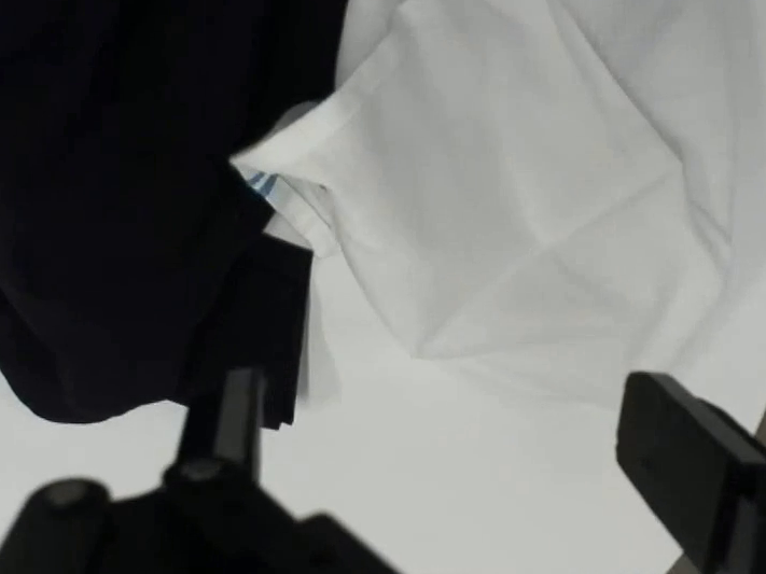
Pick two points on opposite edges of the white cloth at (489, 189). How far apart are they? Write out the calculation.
Physical span ≈ 16.8 cm
Edge pixels: (370, 301), (611, 75)
Apparent span = √((611 − 370)² + (301 − 75)²) = 330 px
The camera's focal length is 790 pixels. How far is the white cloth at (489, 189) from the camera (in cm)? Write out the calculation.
Distance = focal length × physical span ÷ apparent span = 790 × 16.8 ÷ 330 = 40.2 cm
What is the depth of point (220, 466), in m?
0.120
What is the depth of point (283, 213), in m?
0.415
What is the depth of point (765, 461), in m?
0.129
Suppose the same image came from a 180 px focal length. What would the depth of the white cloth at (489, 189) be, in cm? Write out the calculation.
Distance = focal length × physical span ÷ apparent span = 180 × 16.8 ÷ 330 = 9.2 cm
